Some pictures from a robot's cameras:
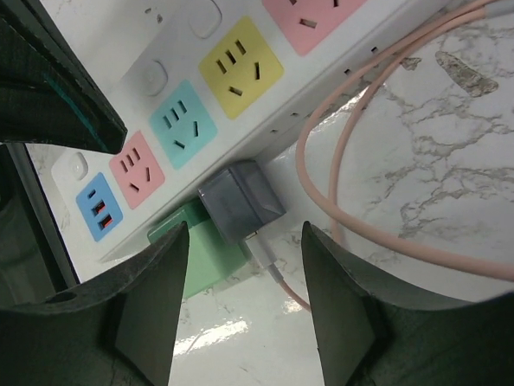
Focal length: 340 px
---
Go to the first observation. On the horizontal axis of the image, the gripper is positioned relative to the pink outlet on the right.
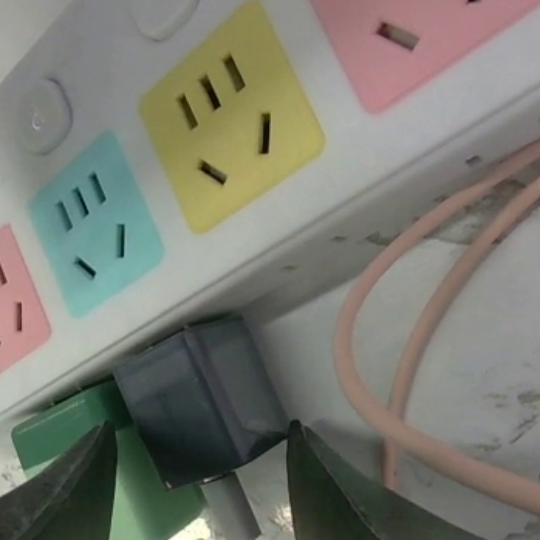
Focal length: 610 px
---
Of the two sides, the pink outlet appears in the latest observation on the right.
